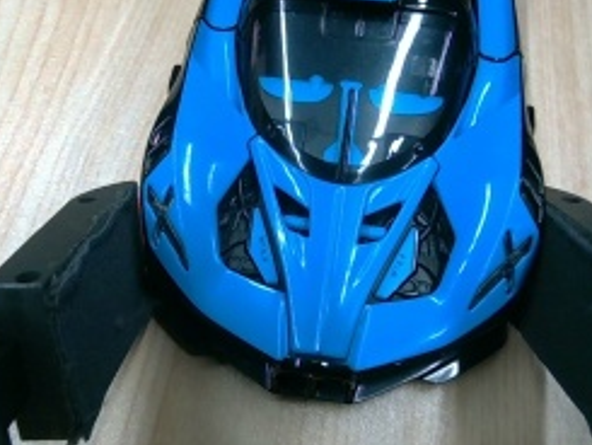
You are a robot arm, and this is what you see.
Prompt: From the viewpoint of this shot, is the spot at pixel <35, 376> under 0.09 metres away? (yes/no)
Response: yes

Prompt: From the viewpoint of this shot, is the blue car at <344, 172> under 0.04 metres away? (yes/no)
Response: no

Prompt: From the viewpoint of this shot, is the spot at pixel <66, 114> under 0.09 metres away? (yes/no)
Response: no

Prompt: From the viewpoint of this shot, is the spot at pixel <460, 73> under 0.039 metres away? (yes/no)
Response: no

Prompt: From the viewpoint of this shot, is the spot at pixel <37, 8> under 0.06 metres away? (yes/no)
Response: no

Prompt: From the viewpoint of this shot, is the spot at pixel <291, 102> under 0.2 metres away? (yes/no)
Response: yes

